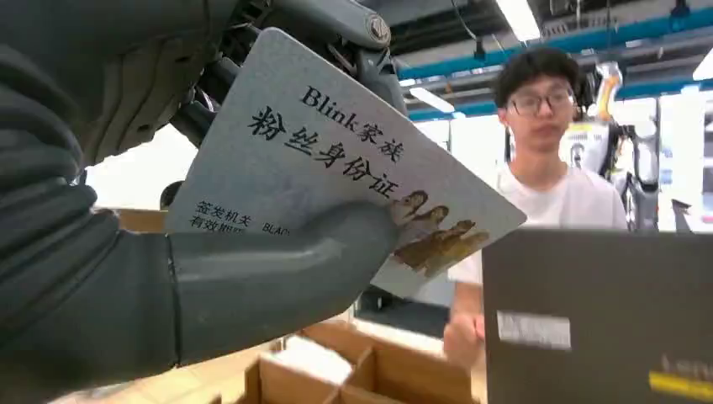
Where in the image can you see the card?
(335, 160)

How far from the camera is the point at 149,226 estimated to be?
3.711 ft

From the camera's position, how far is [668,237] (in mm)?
305
